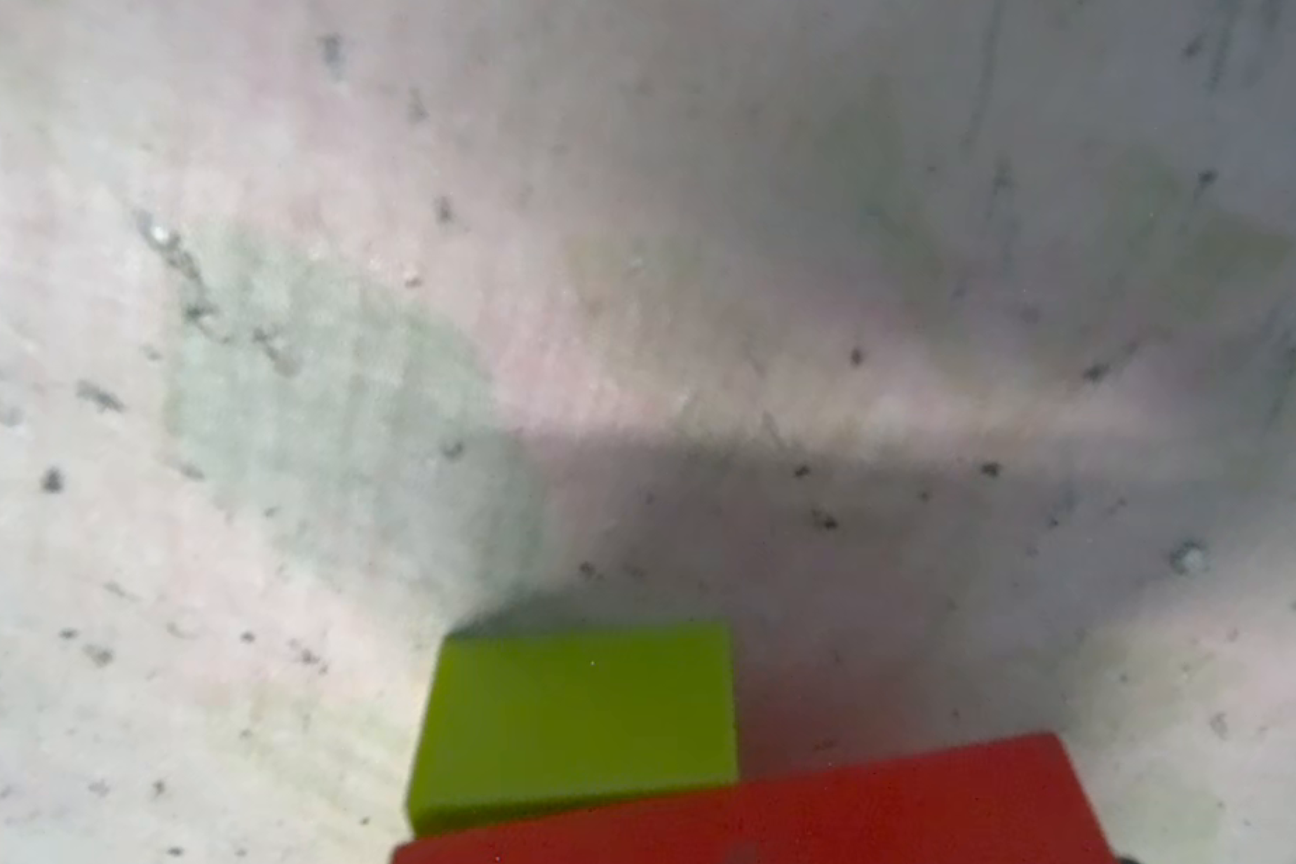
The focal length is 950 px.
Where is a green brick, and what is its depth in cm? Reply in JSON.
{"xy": [586, 717], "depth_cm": 8.7}
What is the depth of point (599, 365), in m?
0.077
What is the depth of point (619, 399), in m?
0.079
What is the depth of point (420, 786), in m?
0.082
